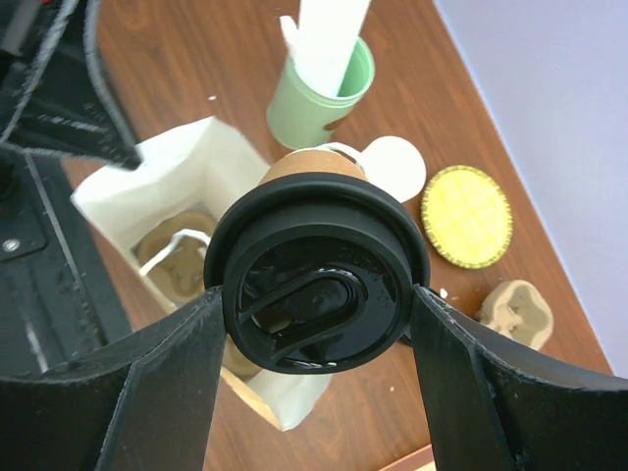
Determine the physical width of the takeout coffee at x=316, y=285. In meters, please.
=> 0.078 meters
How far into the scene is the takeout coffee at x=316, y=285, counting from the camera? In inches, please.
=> 5.5 inches
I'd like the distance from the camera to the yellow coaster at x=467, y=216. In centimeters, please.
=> 66.1 centimeters
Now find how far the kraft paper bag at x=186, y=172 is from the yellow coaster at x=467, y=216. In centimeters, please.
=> 50.2 centimeters
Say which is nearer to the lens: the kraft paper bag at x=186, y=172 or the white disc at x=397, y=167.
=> the kraft paper bag
